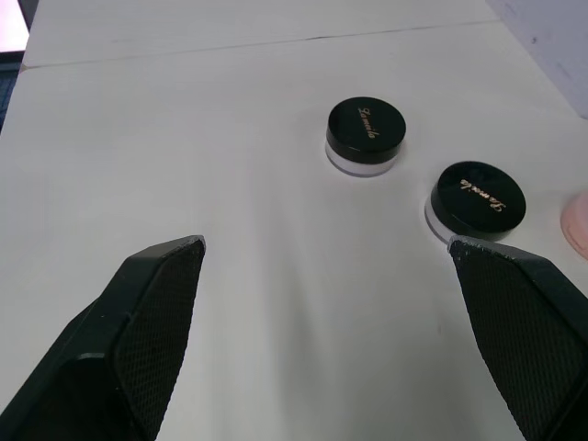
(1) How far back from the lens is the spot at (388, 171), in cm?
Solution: 24.5cm
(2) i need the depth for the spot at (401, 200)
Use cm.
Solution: 23.2cm
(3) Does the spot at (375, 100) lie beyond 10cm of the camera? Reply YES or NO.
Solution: YES
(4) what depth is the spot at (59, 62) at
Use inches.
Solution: 12.6in
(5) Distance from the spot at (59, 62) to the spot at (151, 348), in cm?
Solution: 35.1cm
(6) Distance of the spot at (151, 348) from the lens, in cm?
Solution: 6.6cm
